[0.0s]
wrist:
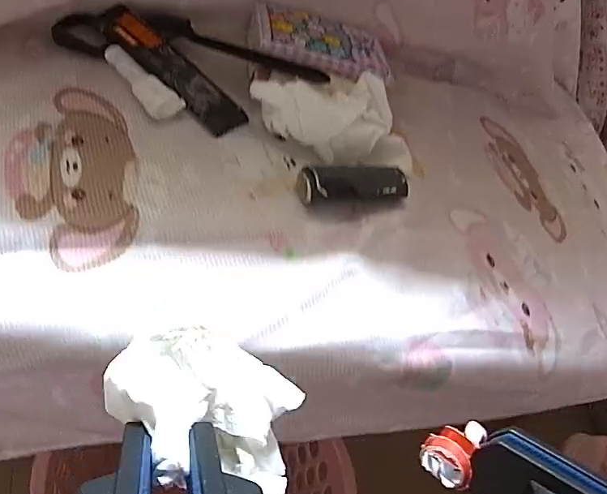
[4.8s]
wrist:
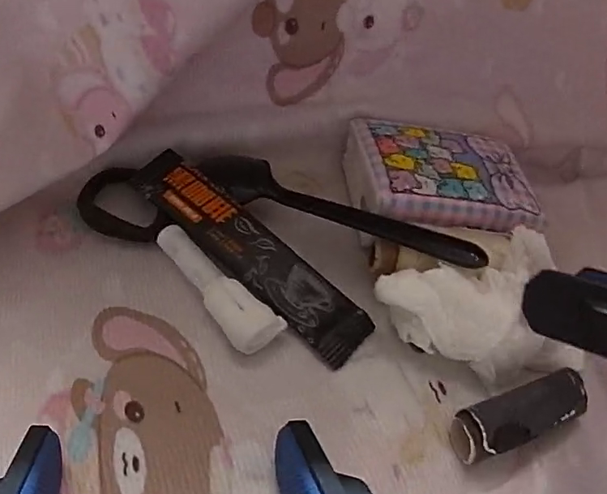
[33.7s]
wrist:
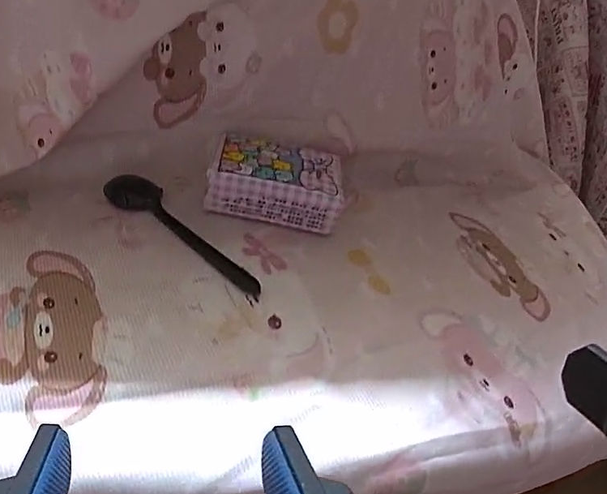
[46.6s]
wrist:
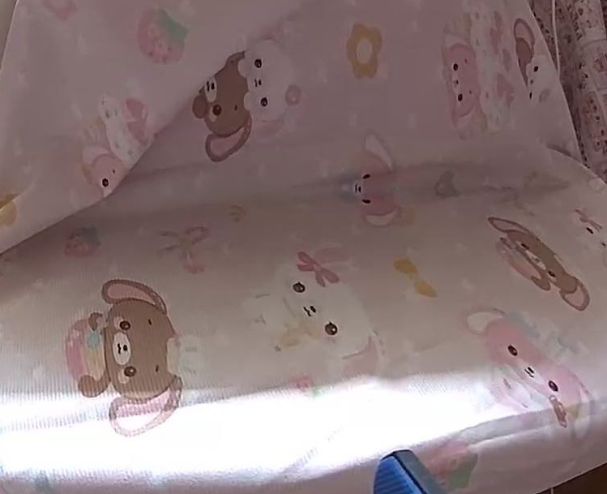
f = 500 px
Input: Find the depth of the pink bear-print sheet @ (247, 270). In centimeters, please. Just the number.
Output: 26.9
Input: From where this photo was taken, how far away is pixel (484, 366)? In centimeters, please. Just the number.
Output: 22.9
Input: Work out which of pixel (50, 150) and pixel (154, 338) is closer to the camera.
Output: pixel (154, 338)
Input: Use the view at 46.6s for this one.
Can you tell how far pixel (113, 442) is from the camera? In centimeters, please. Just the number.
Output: 17.0
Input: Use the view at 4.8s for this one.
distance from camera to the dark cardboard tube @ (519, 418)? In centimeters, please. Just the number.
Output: 13.0
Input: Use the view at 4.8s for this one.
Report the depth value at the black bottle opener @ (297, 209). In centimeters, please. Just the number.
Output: 17.3
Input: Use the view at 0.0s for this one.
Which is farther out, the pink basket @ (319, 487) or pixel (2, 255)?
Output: pink basket @ (319, 487)
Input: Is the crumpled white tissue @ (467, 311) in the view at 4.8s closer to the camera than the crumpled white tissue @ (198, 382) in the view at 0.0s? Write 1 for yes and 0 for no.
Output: 0
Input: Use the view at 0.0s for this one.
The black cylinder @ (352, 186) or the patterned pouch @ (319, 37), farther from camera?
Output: patterned pouch
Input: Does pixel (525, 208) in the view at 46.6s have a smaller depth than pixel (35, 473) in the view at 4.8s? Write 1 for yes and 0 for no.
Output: 0
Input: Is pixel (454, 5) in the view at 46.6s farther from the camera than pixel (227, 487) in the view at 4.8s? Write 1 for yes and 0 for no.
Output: 1
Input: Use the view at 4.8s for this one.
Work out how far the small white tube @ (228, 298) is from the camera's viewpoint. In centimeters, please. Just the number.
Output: 14.7
